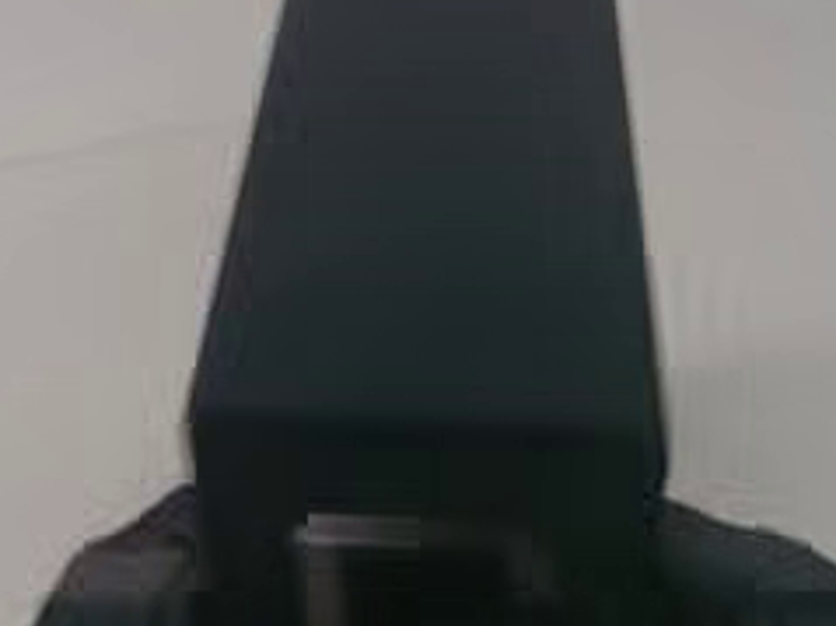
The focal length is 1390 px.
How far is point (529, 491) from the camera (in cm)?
7.2
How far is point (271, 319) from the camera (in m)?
0.078
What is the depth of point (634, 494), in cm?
7.1
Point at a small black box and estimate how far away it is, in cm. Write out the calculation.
Location: (428, 421)
Opposite edges: (197, 472), (662, 472)
Size in the image = 662 - 197 = 465 px
Actual size ≈ 2.5 cm
Depth = focal length · actual size / size in the image = 1390 · 2.5 / 465 = 7.5 cm
